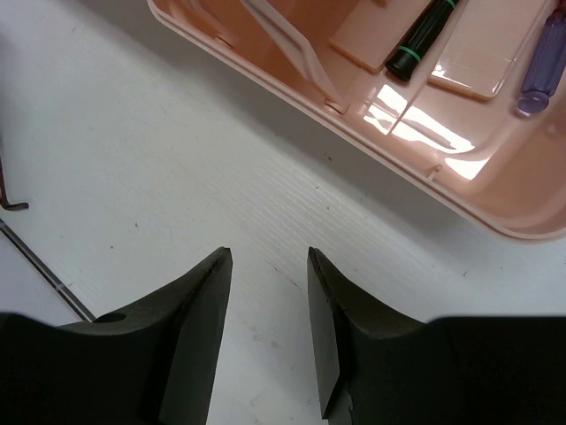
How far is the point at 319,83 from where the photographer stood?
154mm

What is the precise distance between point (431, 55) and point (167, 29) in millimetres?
207

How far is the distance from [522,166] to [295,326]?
0.19 m

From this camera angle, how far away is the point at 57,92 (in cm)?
32.1

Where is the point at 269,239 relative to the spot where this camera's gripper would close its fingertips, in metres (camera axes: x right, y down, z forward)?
(-0.005, 0.000, 0.119)

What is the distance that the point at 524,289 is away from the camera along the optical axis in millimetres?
219

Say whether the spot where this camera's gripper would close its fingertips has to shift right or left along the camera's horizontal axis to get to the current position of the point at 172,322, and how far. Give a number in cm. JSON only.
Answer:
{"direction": "left", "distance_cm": 1.8}

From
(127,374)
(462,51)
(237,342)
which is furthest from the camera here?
(237,342)

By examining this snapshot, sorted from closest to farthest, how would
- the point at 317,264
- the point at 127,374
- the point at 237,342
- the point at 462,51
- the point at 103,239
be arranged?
1. the point at 127,374
2. the point at 317,264
3. the point at 462,51
4. the point at 237,342
5. the point at 103,239

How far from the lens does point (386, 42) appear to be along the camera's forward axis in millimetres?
227

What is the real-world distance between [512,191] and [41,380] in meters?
0.24

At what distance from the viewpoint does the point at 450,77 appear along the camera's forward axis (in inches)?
8.63

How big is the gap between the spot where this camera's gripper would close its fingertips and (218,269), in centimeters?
3.2

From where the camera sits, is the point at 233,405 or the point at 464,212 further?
the point at 233,405

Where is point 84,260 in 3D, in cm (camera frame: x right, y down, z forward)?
(-18.7, 4.0, 32.3)

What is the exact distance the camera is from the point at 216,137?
276 mm

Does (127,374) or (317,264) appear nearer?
(127,374)

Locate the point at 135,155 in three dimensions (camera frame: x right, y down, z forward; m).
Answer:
(-0.128, -0.054, 0.299)

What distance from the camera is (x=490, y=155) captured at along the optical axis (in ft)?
0.71

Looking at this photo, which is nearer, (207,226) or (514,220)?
(514,220)

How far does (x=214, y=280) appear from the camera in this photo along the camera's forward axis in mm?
114

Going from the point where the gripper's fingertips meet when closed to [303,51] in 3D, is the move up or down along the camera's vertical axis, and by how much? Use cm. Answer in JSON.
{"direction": "up", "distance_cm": 8.5}

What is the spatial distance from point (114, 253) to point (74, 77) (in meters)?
0.17

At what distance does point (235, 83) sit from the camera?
0.27m

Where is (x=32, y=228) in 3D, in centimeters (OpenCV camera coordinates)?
(-25.0, 1.1, 34.1)

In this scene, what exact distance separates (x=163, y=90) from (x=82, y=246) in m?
0.16

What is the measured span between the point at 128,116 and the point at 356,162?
7.88 inches
